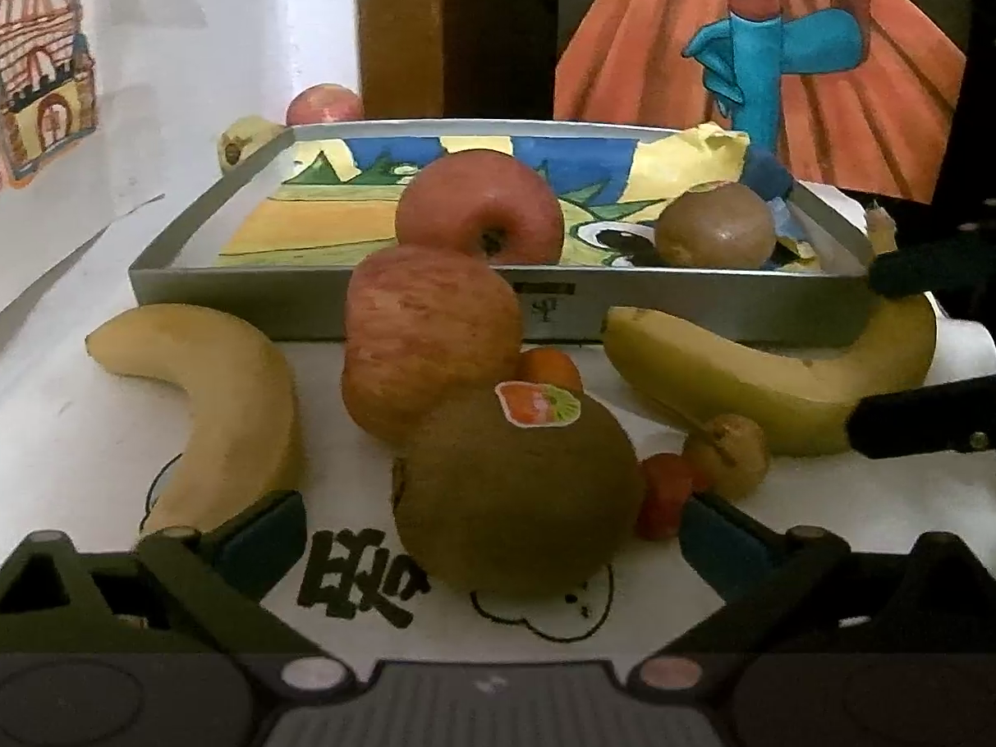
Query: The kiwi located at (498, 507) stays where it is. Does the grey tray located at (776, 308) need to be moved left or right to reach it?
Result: left
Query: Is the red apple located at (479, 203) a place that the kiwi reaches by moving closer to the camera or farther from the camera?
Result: farther
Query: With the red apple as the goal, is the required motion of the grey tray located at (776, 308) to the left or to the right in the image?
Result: left
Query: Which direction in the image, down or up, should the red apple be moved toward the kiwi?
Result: down
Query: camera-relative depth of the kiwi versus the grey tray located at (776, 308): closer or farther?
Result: closer
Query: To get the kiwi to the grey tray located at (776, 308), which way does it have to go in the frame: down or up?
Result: up
